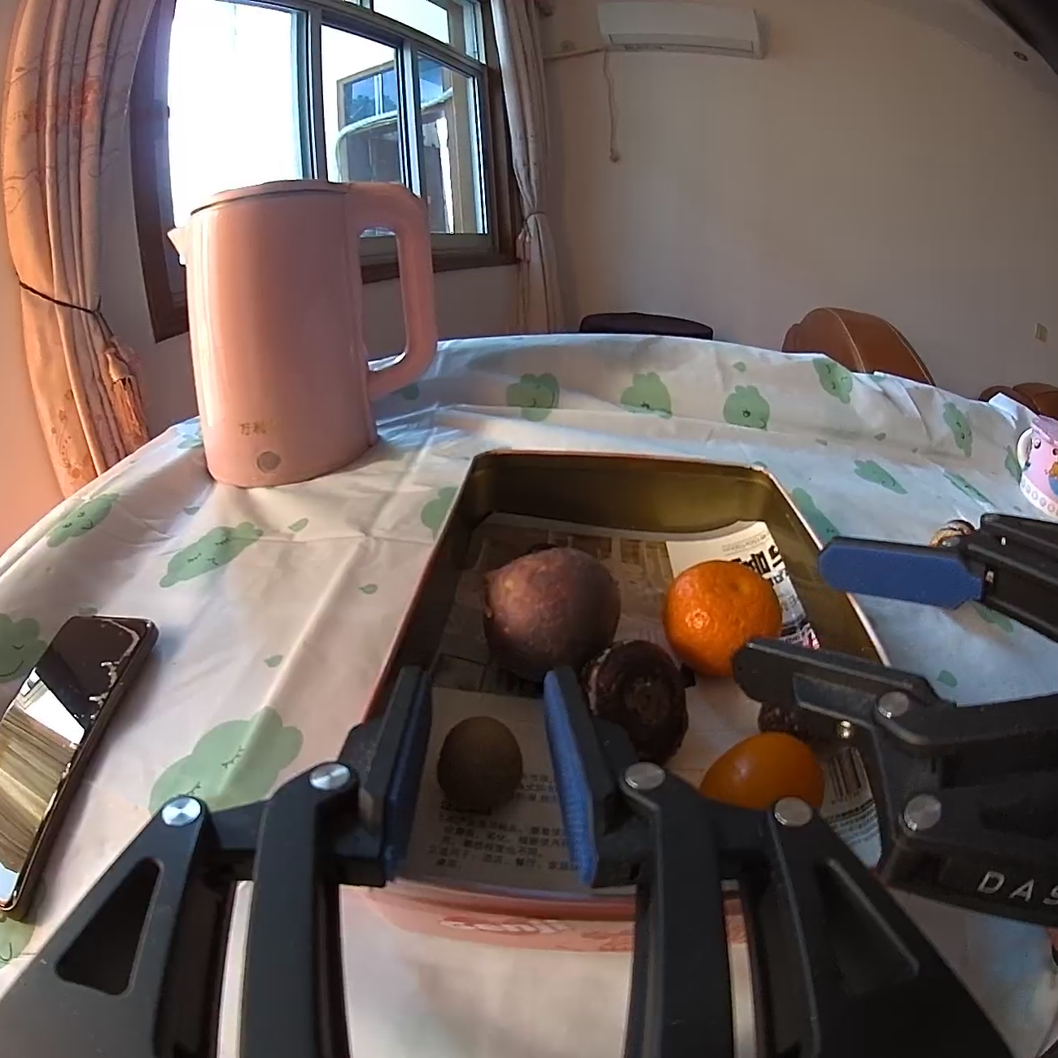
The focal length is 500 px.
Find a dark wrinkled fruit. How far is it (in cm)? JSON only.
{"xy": [638, 701], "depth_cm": 13.8}
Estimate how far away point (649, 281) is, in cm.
213.7
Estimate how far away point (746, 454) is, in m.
0.34
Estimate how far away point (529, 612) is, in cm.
15.2
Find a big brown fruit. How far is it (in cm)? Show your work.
Position in the image: (553, 607)
Opposite edges: (483, 626), (620, 595)
Apparent size = √((620 - 483)² + (626 - 595)²) = 140 px
Actual size ≈ 4.6 cm
Distance from the camera = focal length · actual size / apparent size = 500 · 4.6 / 140 = 16.4 cm
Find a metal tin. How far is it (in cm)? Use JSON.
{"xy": [622, 489], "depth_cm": 24.0}
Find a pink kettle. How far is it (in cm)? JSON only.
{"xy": [288, 343], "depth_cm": 29.1}
